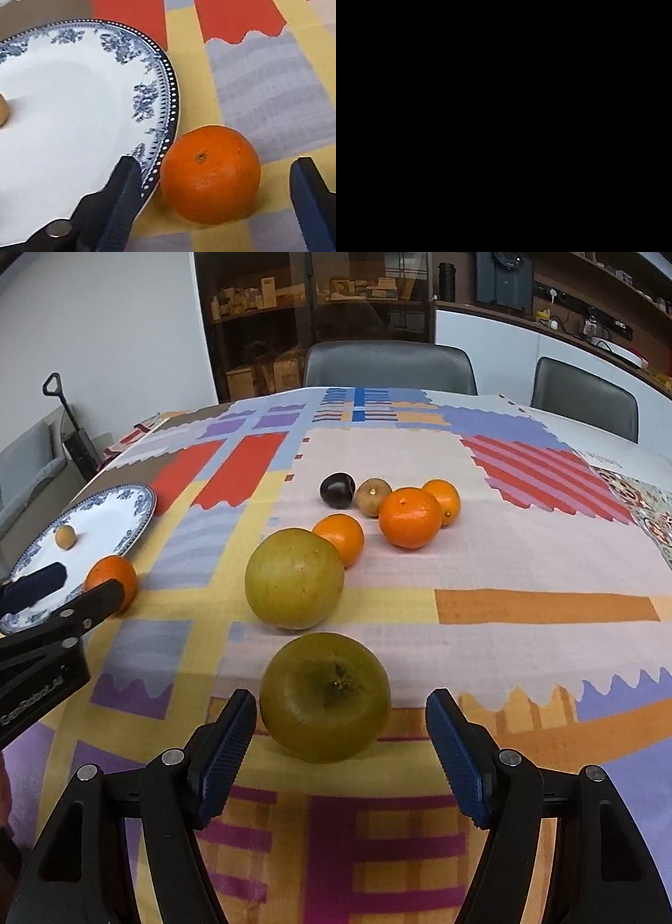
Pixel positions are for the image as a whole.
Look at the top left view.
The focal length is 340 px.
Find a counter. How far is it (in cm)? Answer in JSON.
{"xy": [264, 89], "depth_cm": 19.2}
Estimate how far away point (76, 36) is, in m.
0.240
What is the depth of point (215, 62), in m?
0.214
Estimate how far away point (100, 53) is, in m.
0.223
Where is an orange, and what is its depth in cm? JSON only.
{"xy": [209, 173], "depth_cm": 12.2}
